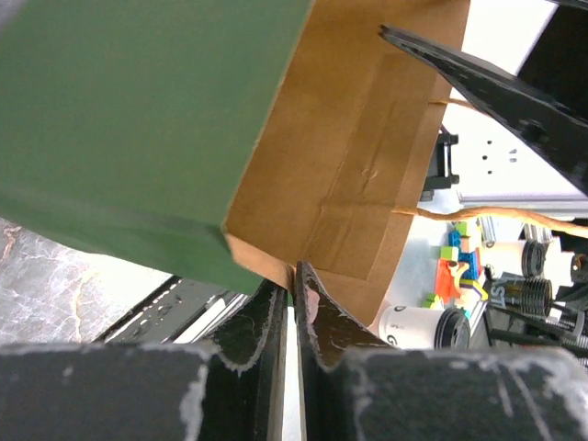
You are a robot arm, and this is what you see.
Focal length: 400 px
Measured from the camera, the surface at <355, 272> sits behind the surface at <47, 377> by fourteen centimetres.
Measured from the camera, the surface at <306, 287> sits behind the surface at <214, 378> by eight centimetres.
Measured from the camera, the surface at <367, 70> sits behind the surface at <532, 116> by six centimetres.
